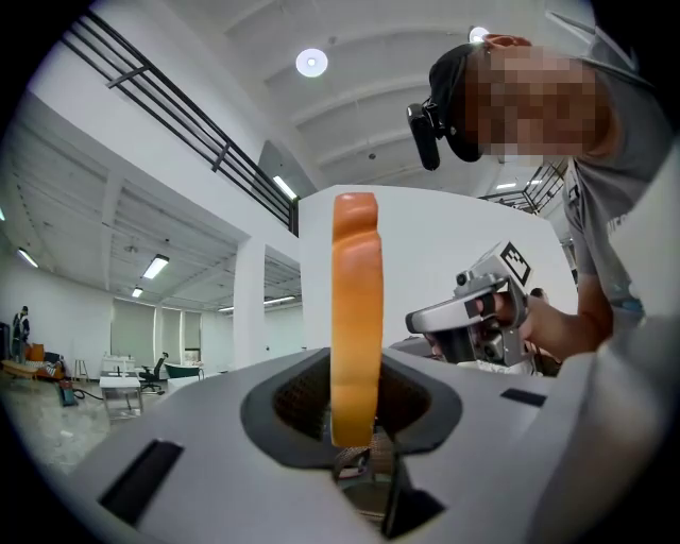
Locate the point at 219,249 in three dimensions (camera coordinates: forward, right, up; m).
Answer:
(2.090, -1.876, 0.328)

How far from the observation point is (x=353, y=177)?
5277 millimetres

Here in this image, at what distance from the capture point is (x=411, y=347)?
3.699ft

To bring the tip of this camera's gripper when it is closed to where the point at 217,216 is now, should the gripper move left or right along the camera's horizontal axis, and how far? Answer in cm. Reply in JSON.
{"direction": "left", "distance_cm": 114.0}

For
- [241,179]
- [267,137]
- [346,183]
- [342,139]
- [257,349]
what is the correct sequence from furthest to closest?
[346,183] → [342,139] → [267,137] → [241,179] → [257,349]

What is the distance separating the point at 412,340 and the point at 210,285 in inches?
172.05

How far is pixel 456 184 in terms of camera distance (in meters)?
5.42

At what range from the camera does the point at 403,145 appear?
4107 millimetres

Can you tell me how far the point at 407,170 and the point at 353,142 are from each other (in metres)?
2.20

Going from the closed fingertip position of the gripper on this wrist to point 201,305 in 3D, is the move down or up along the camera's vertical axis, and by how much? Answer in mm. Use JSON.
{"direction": "down", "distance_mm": 1212}

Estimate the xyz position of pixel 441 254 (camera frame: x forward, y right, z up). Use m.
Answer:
(1.797, 1.231, 0.200)

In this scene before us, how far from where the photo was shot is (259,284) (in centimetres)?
154.3

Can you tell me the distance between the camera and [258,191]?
6.607 ft

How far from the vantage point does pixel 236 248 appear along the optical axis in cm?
217.0

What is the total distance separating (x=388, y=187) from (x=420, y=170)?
4161 mm

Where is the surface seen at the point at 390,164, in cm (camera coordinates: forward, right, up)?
(479.1, 165.8, 366.4)

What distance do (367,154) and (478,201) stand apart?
4.02m

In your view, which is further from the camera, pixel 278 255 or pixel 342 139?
pixel 342 139

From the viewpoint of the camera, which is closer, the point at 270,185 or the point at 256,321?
the point at 256,321

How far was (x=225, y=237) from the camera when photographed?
188.4 centimetres

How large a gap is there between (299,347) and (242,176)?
497.2 centimetres

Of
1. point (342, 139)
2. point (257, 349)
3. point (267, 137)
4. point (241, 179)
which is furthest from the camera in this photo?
point (342, 139)

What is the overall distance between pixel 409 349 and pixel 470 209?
2.03m

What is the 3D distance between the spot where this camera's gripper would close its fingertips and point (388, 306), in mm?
1855

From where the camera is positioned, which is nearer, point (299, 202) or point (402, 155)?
point (299, 202)

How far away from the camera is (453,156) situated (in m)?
4.24

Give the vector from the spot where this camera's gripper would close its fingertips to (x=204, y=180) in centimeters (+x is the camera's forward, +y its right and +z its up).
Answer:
(95.3, -124.9, 87.2)
